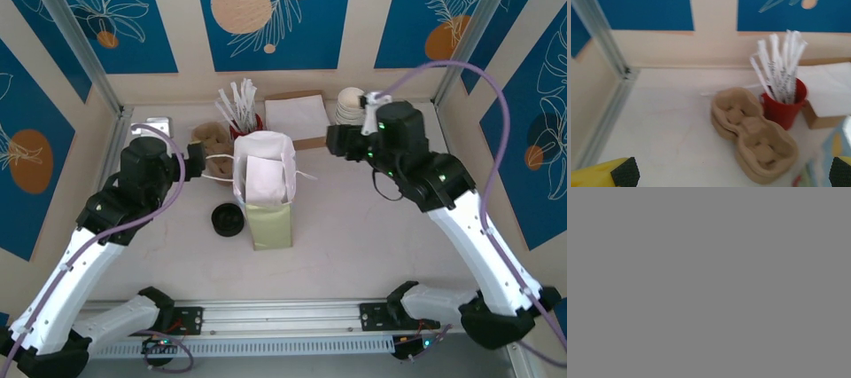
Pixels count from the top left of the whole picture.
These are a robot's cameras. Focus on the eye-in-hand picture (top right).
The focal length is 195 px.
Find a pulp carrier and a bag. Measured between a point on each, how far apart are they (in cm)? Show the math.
Pulp carrier: pixel (751, 140), depth ~ 40.3 cm
Bag: pixel (823, 174), depth ~ 25.8 cm
Difference across the image ~ 8.1 cm
Depth difference = 40.3 - 25.8 = 14.5 cm
Distance = sqrt(difference across the image**2 + depth difference**2) = sqrt(8.1**2 + 14.5**2) = 16.6 cm
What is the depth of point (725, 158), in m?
0.45
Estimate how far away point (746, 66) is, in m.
0.68
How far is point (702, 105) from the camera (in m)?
0.55
